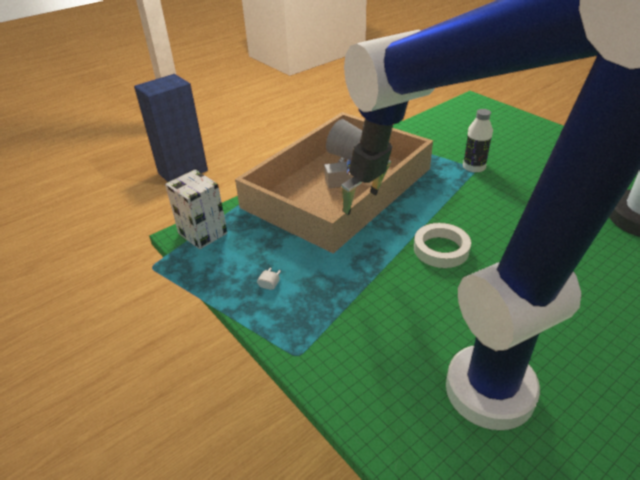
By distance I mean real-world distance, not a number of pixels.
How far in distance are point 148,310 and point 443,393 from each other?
4.066ft

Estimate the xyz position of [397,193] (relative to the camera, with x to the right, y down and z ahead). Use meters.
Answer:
(0.171, -0.103, 1.148)

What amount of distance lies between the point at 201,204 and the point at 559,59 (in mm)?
694

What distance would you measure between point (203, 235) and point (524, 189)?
70.8 cm

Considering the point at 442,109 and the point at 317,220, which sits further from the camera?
the point at 442,109

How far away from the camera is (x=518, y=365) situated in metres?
0.671

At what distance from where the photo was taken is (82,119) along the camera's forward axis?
2883 millimetres

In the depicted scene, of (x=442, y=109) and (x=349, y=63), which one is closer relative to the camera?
(x=349, y=63)

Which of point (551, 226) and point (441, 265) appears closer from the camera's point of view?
point (551, 226)

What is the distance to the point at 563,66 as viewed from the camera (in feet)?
10.512

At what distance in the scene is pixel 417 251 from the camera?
39.26 inches

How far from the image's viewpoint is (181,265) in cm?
100.7

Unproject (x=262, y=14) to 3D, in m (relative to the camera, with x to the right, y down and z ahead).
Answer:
(-0.352, -1.381, 3.188)

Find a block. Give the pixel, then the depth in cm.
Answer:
(336, 174), 116.6 cm

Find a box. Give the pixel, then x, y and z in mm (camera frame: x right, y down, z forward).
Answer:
[197, 208], at (-233, -60, 990)

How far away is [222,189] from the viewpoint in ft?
7.530

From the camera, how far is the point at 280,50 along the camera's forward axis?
320.2 centimetres

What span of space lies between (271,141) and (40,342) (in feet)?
4.641

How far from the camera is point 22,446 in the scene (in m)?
1.385
